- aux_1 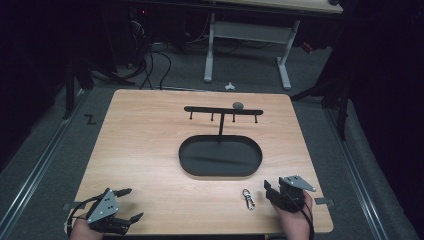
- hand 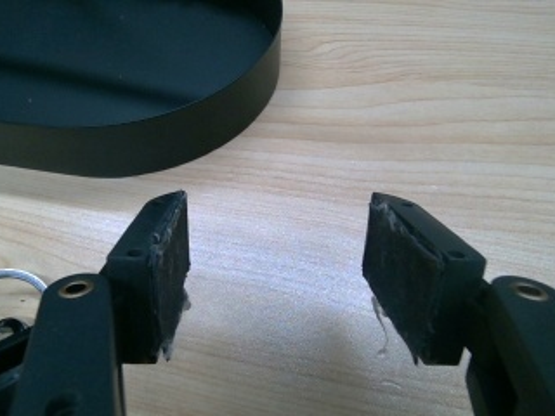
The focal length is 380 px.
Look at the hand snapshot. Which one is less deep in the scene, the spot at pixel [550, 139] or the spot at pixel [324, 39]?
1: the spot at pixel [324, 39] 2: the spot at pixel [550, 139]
2
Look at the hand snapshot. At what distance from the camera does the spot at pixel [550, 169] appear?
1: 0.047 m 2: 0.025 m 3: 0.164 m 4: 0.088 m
3
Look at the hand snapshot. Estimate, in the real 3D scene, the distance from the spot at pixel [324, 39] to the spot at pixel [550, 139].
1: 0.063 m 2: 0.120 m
2
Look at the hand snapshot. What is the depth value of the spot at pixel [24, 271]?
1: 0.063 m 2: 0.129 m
2
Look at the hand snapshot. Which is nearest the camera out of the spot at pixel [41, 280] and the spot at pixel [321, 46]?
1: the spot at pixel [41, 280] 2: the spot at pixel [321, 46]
1
